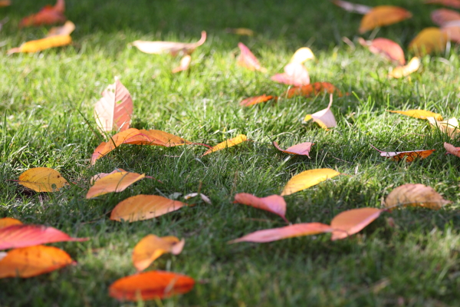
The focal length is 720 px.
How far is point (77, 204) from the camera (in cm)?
82.2
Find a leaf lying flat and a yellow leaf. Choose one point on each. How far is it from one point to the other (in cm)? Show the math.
Leaf lying flat: pixel (144, 208), depth ≈ 79.8 cm
Yellow leaf: pixel (307, 179), depth ≈ 82.2 cm
Gap in the image plane ≈ 18.7 cm
Depth gap = 82.2 - 79.8 = 2.4 cm
Distance = sqrt(gap in the image plane^2 + depth gap^2) = sqrt(18.7^2 + 2.4^2) = 18.9 cm
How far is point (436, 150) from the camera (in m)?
0.894
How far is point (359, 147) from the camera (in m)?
0.922
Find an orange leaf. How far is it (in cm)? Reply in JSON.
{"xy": [284, 232], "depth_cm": 72.6}
